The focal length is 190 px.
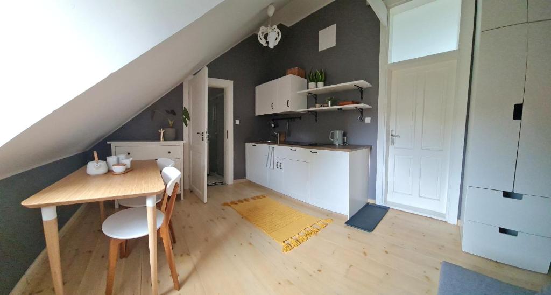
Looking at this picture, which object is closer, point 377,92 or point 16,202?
point 16,202

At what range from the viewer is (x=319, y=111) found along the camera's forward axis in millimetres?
3314

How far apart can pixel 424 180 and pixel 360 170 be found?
791 mm

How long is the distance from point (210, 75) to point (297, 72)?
161cm

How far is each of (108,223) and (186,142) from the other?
2.26 m

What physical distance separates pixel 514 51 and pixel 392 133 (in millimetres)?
1307

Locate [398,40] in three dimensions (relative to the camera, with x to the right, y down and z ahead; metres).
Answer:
(1.65, -1.43, 2.57)

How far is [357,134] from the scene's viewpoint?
2881 millimetres

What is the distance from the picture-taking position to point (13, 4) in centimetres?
67

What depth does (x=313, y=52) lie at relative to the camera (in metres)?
3.42

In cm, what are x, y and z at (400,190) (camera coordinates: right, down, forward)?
(169, 59, 261)

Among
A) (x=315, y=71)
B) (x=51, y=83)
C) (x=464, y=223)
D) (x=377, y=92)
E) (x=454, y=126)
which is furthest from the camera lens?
(x=315, y=71)

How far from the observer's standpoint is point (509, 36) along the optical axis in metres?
1.47

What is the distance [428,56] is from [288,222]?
8.44 feet

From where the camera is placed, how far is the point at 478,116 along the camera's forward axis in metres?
1.60

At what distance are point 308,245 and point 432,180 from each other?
5.97ft

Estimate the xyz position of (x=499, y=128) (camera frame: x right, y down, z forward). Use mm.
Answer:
(1764, -151, 1520)

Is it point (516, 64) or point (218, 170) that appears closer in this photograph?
point (516, 64)

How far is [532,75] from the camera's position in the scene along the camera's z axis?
141 cm

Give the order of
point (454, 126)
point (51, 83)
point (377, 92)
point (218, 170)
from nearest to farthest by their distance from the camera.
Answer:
point (51, 83), point (454, 126), point (377, 92), point (218, 170)

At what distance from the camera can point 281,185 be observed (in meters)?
3.14

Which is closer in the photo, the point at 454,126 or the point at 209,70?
the point at 454,126

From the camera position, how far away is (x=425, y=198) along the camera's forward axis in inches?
96.1
